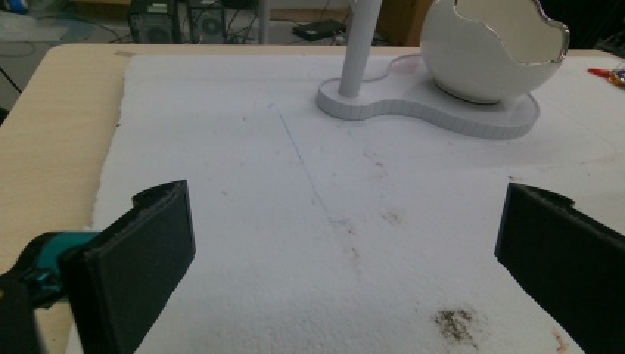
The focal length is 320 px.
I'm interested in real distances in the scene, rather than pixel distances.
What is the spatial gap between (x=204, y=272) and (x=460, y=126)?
0.261 m

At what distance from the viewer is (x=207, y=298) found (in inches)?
6.32

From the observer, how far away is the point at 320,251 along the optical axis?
0.190 m

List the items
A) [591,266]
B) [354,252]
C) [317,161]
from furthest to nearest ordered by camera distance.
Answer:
[317,161]
[354,252]
[591,266]

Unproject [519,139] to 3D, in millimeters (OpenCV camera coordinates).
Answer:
(206, -37, 317)

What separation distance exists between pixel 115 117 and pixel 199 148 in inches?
4.19

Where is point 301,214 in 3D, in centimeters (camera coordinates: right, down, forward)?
(-0.7, 2.4, 20.9)

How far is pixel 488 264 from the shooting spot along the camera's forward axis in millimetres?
198

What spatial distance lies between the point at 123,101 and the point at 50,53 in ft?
0.562

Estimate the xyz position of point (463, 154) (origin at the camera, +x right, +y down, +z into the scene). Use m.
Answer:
(0.134, -0.020, 0.284)

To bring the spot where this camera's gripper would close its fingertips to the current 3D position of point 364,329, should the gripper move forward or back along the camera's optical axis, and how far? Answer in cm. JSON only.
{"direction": "forward", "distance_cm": 4.6}

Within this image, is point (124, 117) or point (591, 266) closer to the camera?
point (591, 266)

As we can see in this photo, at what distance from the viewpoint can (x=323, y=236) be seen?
198 millimetres

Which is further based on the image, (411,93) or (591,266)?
(411,93)

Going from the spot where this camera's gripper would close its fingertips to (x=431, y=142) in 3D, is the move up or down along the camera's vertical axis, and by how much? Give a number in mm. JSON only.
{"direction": "up", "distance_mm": 39}

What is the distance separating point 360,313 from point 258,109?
19.8cm

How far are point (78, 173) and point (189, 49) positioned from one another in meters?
0.238

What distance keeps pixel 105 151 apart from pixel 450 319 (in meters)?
0.271

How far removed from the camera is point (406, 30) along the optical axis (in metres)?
2.205

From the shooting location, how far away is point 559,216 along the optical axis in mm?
68

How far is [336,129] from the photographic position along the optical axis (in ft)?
0.940

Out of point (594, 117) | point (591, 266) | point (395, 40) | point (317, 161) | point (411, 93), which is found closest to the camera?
point (591, 266)

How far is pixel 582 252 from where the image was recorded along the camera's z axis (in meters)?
0.064

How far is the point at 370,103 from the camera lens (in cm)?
30.1

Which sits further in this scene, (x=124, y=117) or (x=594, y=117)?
(x=594, y=117)

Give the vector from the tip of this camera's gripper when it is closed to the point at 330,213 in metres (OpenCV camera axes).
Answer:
(0.002, 0.016, 0.099)

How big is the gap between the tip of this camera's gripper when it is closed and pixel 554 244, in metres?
0.062
